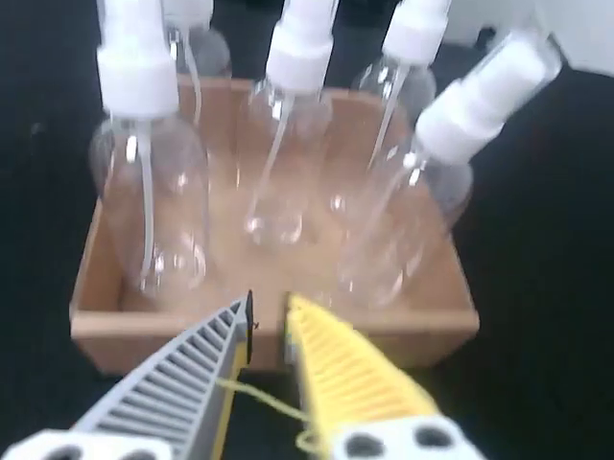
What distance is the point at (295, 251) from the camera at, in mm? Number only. 262
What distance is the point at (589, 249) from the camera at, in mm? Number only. 309
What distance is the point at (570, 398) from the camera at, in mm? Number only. 234
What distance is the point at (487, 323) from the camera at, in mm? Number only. 257
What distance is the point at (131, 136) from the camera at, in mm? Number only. 148
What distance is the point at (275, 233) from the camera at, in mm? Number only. 259
